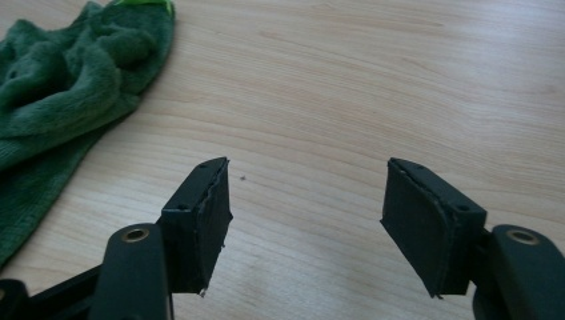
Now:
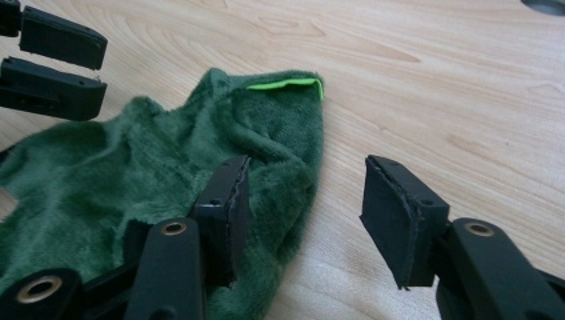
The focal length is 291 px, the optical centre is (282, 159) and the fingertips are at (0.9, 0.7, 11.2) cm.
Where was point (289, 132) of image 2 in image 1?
[144, 28]
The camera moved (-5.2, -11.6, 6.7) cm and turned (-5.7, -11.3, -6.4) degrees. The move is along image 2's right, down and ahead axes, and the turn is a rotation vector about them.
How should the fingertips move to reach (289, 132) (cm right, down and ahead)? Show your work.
Match in image 1: (144, 28)
Lens distortion: small
Corrected for the turn = (144, 28) rotated by (5.7, 11.3, 6.4) degrees = (220, -10)
Parallax in y = -10 − 132 = -142 px
Pixels from centre = -10 − 159 = -169 px
Depth = (focal length × move down − pixels from centre × move ahead) / parallax = (291 × (-11.6) − (-169) × 6.7) / (-142) = (-3375.6 − (-1132.3)) / (-142) = -2243.3 / (-142) = 15.8 cm
Right of the camera = (x − centre x) × depth / focal length = (289 − 282) × 15.8 / 291 = 0.4 cm
Down from the camera = (y − centre y) × depth / focal length = (132 − 159) × 15.8 / 291 = -1.5 cm
From the fingertips = (right, down, depth) − fingertips = (0.4, -1.5, 15.8) − (0.9, 0.7, 11.2) = (-0.5, -2.2, 4.6) cm
Between the fingers? no
